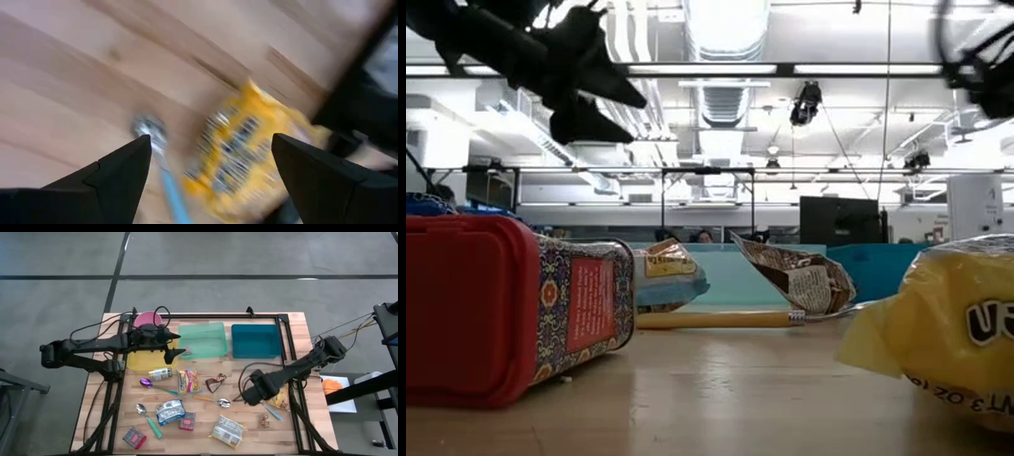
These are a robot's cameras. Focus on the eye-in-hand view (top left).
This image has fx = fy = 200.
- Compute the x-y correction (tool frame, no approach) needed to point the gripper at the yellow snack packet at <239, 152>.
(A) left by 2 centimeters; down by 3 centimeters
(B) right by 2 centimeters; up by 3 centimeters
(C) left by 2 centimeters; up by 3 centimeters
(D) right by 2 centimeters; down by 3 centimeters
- (D)
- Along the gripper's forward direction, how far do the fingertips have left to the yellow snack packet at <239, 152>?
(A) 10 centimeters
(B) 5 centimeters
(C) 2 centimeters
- (B)
